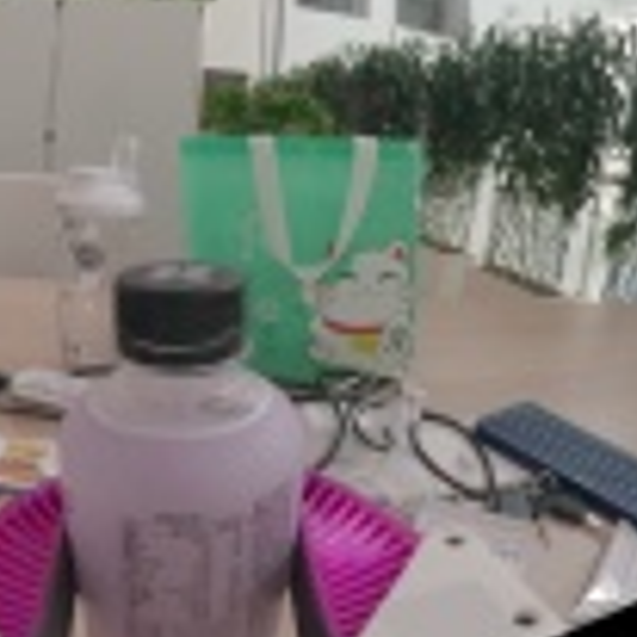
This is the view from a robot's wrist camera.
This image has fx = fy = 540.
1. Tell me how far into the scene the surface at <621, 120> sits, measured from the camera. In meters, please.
approximately 2.308 meters
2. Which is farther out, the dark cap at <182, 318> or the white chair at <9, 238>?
the white chair
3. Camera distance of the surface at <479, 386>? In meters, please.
approximately 0.648 meters
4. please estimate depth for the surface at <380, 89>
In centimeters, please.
approximately 393.0 centimeters
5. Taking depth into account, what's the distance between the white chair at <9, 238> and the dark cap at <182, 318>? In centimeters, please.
approximately 90.6 centimeters
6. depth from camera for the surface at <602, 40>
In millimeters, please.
approximately 2268 millimeters
